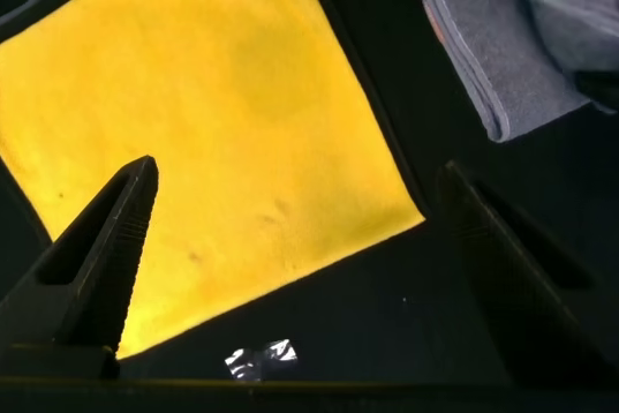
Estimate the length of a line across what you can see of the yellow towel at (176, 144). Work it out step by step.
Physical size ~ 27.6 cm
Endpoints: (36, 210), (349, 63)
Size in pixels = sqrt((349 - 36)**2 + (210 - 63)**2) = 346 px
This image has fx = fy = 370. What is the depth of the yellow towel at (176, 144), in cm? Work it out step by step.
Distance = focal length * physical size / size in pixels = 370 * 27.6 / 346 = 29.5 cm
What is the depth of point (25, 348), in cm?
6.3
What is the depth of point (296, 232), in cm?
29.7
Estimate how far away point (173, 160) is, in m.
0.295
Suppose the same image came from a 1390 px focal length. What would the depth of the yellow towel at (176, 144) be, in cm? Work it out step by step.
Distance = focal length * physical size / size in pixels = 1390 * 27.6 / 346 = 110.9 cm
